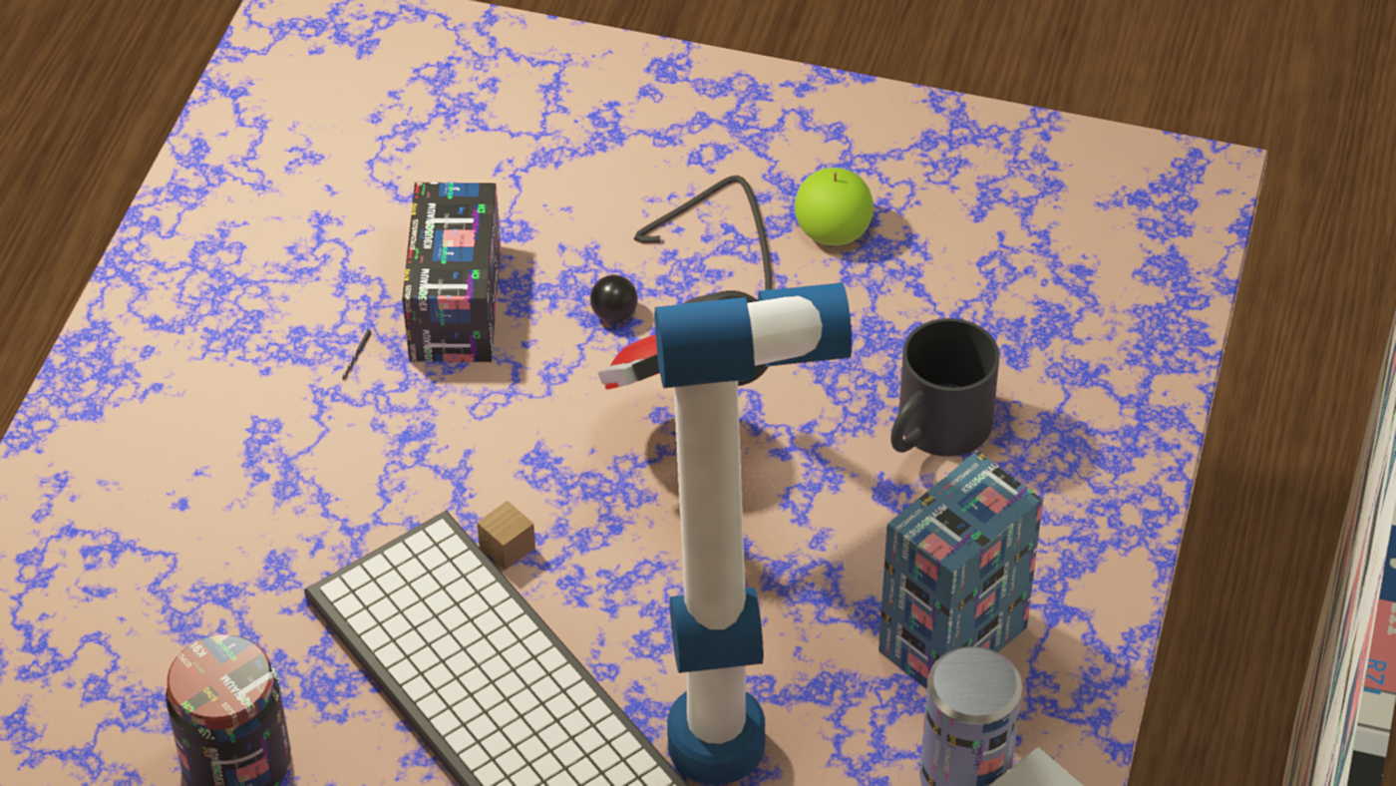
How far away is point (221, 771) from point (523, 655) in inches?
9.66

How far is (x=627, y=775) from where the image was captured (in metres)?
2.272

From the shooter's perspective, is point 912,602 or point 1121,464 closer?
point 912,602

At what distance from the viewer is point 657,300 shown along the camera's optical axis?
2.597m

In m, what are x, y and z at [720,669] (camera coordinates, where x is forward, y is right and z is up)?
(2.199, 0.016, -0.194)

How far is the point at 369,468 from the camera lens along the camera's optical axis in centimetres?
248.2

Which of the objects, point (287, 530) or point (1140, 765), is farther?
point (1140, 765)

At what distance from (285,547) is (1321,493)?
1.496m

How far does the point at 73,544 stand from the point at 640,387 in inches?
18.34

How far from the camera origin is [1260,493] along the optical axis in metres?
3.525

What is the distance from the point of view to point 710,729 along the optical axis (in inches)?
88.81

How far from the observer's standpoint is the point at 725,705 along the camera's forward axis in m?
2.234

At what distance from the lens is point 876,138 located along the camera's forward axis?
2720 millimetres

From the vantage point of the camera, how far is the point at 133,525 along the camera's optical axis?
96.29 inches

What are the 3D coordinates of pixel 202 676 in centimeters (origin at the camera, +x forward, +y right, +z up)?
(221.7, -35.0, -20.0)

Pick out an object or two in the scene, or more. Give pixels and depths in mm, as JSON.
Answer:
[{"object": "box", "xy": [452, 272], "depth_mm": 2514}]

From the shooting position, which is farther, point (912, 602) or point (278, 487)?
point (278, 487)

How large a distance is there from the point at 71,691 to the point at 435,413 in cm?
37.4
